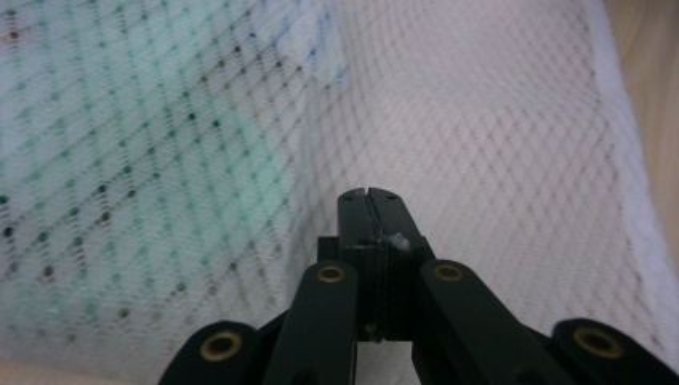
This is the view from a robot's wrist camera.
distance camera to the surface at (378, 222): 3.4 inches.
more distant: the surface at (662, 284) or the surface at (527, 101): The surface at (527, 101).
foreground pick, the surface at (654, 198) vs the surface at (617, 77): The surface at (654, 198).
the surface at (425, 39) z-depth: 6.4 inches.
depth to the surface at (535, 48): 6.5 inches.
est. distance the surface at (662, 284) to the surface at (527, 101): 3.3 inches.
